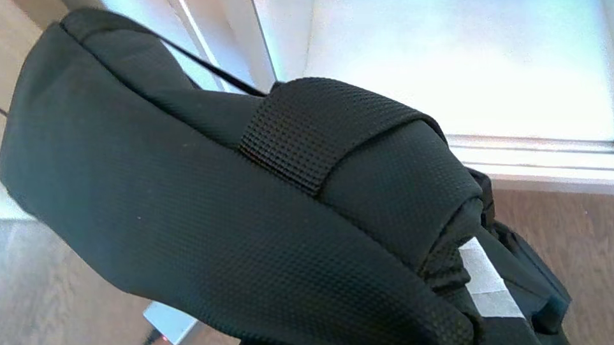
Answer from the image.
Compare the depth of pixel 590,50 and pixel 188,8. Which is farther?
pixel 590,50
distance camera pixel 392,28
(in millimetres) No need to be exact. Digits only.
1068
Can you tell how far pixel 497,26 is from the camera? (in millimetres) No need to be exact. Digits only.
1039
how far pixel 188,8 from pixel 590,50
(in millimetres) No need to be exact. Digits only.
977
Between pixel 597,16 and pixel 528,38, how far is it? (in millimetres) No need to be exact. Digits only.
200
